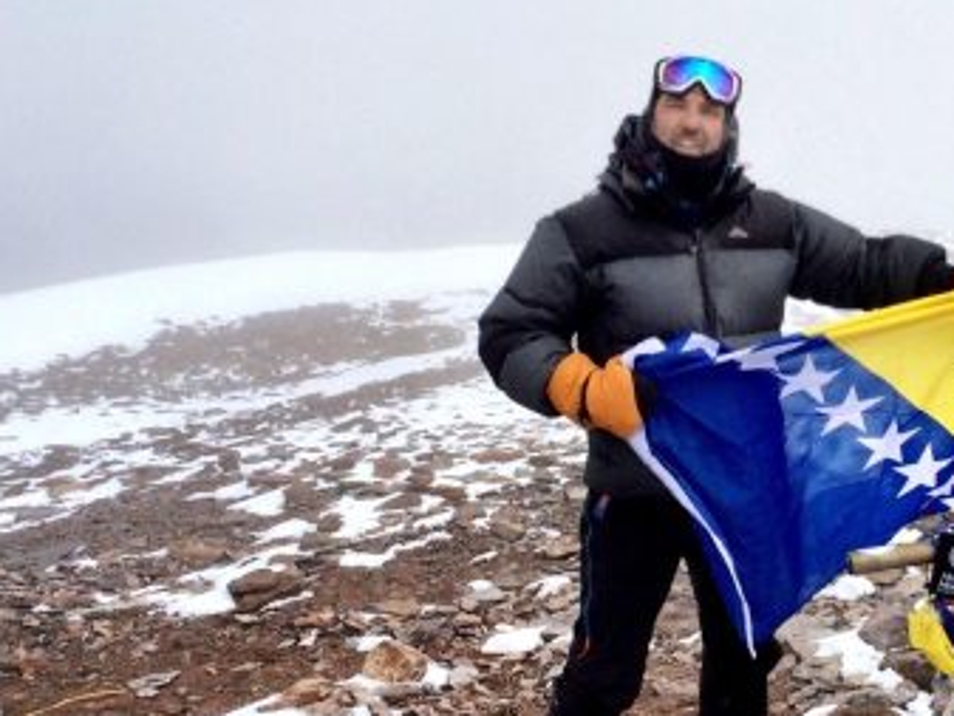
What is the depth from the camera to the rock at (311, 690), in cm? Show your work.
Opposite edges: (283, 697), (332, 684)
Physical size across the line of sight ≈ 33.9 cm
Size in the image = √((332 − 283)² + (697 − 684)²) = 51 px
Focal length ≈ 1030 px
Depth = focal length × physical size / size in the image = 1030 × 33.9 / 51 = 684.6 cm
